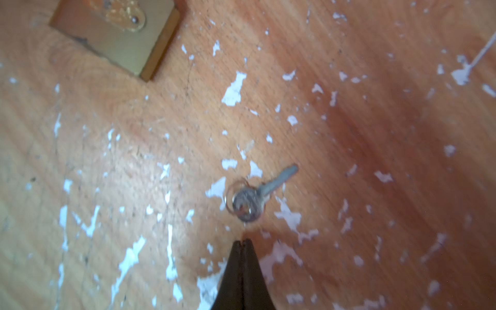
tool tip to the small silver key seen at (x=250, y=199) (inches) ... 1
